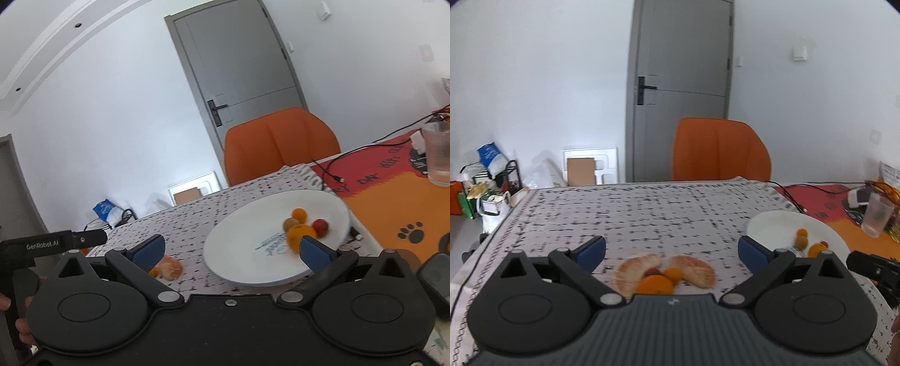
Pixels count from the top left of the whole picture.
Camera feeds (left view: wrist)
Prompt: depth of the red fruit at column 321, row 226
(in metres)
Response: roughly 0.253 m

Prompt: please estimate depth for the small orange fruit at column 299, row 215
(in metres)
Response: roughly 0.302 m

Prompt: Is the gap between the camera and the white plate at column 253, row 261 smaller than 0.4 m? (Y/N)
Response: Y

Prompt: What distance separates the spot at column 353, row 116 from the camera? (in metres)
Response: roughly 0.990 m

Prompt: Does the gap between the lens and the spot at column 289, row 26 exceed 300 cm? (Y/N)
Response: N

